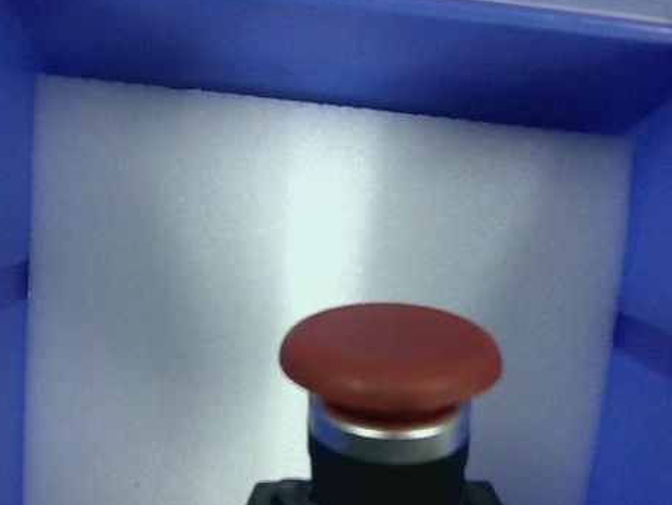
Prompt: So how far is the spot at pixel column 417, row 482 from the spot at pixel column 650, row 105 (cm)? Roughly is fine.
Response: 13 cm

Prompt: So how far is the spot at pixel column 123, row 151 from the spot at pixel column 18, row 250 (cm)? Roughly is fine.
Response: 4 cm

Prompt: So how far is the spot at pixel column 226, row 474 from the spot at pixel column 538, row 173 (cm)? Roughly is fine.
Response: 13 cm

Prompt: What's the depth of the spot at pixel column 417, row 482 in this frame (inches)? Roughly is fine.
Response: 5 in

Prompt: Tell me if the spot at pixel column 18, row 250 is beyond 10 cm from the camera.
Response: Yes

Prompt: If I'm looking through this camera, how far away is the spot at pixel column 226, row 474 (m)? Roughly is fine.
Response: 0.21 m

